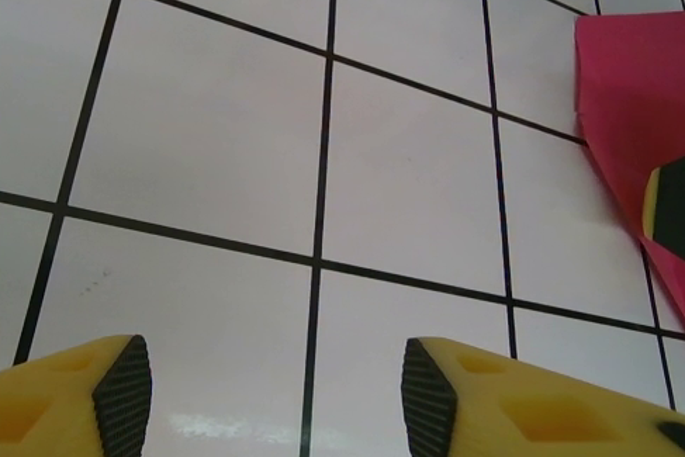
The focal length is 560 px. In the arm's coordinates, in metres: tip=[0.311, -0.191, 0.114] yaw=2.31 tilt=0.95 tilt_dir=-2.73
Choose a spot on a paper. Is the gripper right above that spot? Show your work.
Paper: pixel (644, 130)
Where the gripper would land: (141, 380)
Gap right in the picture ~ 0.288 m
Gap up in the picture ~ 0.146 m
Picture right, in the arm's axes = (cos(yaw), sin(yaw)) = (cos(2.31), sin(2.31)) = (-0.674, 0.739)
Picture up, in the arm's axes = (-sin(yaw), cos(yaw)) = (-0.739, -0.674)
Move = gap right * picture right + gap up * picture up = 0.288 * (-0.674, 0.739) + 0.146 * (-0.739, -0.674) = (-0.302, 0.114) m
New position = tip + move = (0.311, -0.191) + (-0.302, 0.114) = (0.009, -0.077) m
Distance to move = sqrt((-0.302)**2 + 0.114**2) = 0.323 m
Lined up (within 0.02 m)? 0.323 >= 0.02, so no
